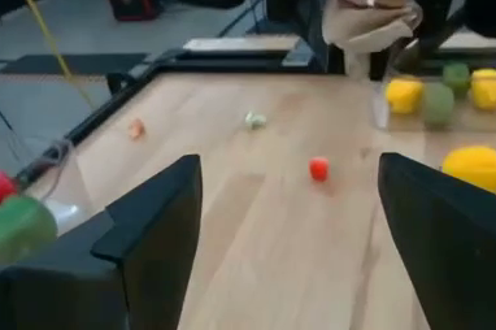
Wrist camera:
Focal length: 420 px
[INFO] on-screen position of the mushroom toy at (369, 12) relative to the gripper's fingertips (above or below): above
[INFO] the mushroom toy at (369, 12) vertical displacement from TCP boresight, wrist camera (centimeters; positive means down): -4.0
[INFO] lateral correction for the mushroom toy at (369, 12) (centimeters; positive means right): 2.2
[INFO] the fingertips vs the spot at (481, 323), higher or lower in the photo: higher
